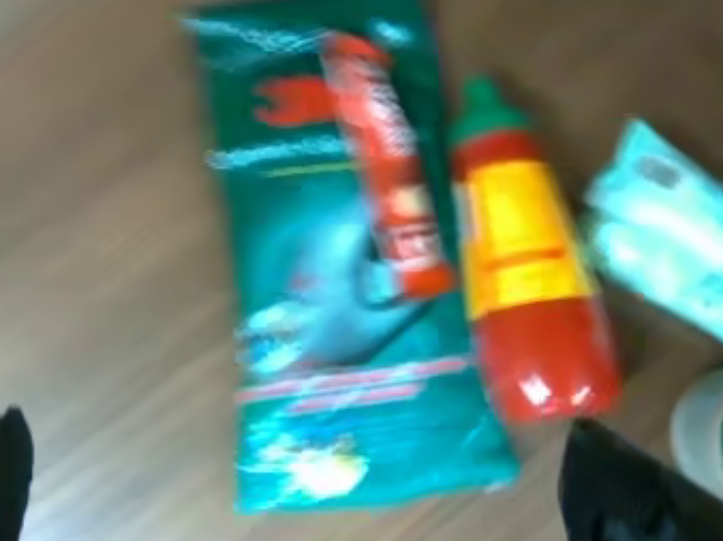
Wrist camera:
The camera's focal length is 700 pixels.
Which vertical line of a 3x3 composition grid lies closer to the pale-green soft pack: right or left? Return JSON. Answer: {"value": "right"}
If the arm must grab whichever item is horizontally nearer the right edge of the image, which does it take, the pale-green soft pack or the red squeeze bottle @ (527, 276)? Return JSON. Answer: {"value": "the pale-green soft pack"}
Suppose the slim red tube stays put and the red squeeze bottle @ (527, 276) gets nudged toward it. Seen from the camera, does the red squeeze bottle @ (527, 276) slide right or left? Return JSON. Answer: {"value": "left"}
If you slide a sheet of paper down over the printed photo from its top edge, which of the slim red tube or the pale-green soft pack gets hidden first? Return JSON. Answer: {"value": "the slim red tube"}
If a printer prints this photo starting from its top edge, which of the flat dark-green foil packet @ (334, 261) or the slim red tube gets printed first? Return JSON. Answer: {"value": "the slim red tube"}
